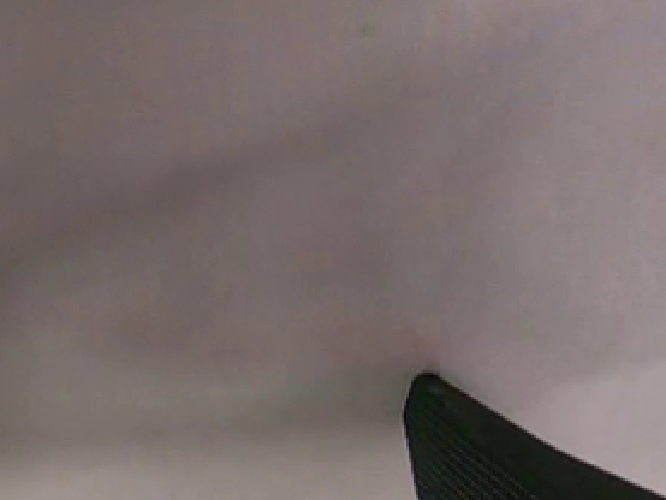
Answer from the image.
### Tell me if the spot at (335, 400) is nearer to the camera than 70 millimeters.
No.

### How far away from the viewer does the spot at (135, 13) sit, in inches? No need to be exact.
Approximately 5 inches.

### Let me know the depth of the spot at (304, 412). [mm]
Approximately 152 millimeters.

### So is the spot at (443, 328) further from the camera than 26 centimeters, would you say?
No.

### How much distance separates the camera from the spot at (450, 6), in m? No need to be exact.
Approximately 0.12 meters.

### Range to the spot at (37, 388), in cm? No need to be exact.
Approximately 14 centimeters.

